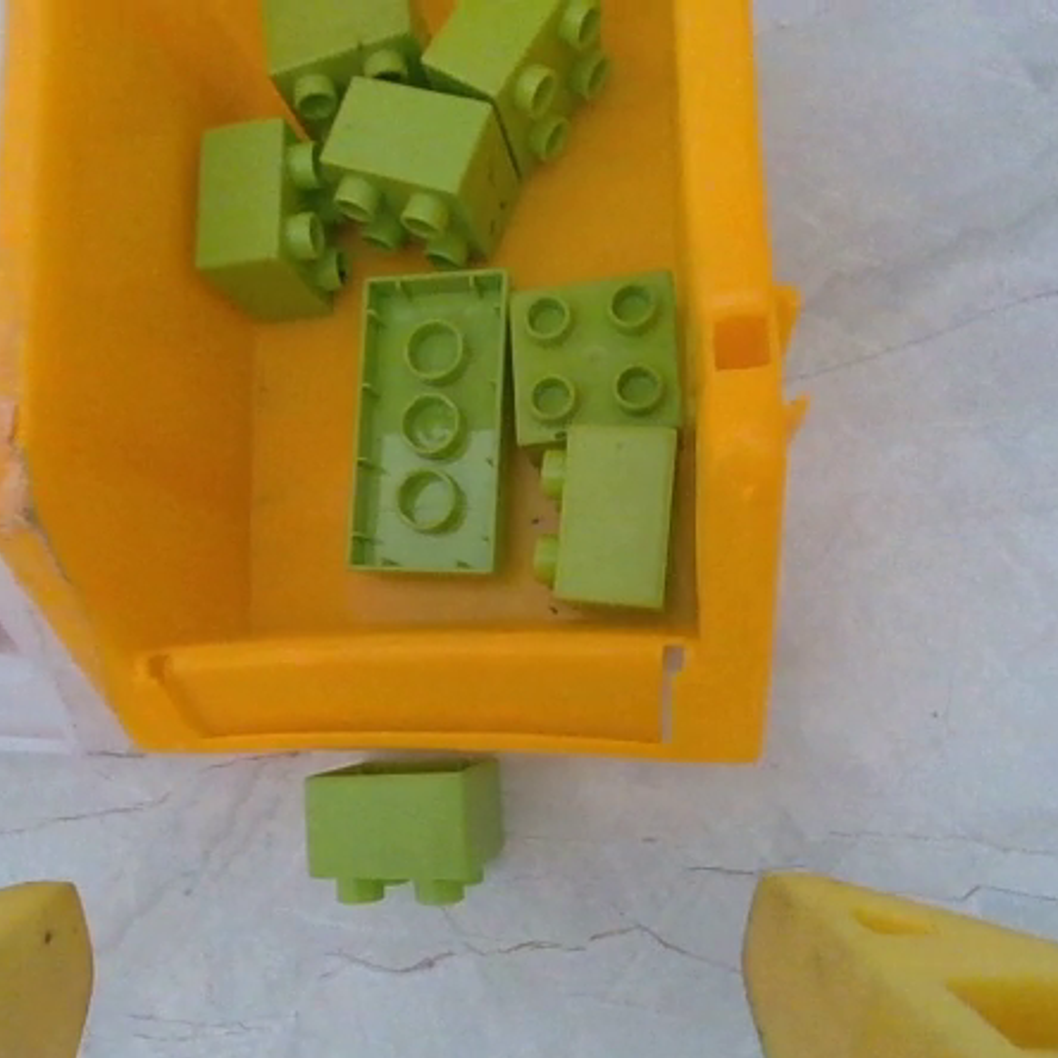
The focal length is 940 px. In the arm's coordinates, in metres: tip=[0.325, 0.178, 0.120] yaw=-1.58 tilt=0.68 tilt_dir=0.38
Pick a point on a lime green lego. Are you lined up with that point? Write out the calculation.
Lime green lego: at (391, 823)
Spot straight below the gripper: (565, 821)
Error right in the image: about -0.027 m
Error up in the image: about 0.003 m
Image right, in the arm's axes = (cos(yaw), sin(yaw)) = (cos(-1.58), sin(-1.58)) = (-0.009, -1.000)
Image up, in the arm's axes = (-sin(yaw), cos(yaw)) = (1.000, -0.009)
Move = error right * image right + error up * image up = -0.027 * (-0.009, -1.000) + 0.003 * (1.000, -0.009) = (0.003, 0.027) m
Goal = tip + move = (0.325, 0.178) + (0.003, 0.027) = (0.328, 0.205) m
Length of the move = sqrt(0.003^2 + 0.027^2) = 0.027 m
Lined up (within 0.02 m)? 0.027 >= 0.02, so no
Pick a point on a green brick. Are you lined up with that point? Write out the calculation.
Green brick: at (270, 256)
Spot straight below the gripper: (565, 821)
Error right in the image: about -0.049 m
Error up in the image: about 0.115 m
Image right, in the arm's axes = (cos(yaw), sin(yaw)) = (cos(-1.58), sin(-1.58)) = (-0.009, -1.000)
Image up, in the arm's axes = (-sin(yaw), cos(yaw)) = (1.000, -0.009)
Move = error right * image right + error up * image up = -0.049 * (-0.009, -1.000) + 0.115 * (1.000, -0.009) = (0.115, 0.048) m
Goal = tip + move = (0.325, 0.178) + (0.115, 0.048) = (0.440, 0.226) m
Length of the move = sqrt(0.115^2 + 0.048^2) = 0.125 m
Lined up (within 0.02 m)? 0.125 >= 0.02, so no
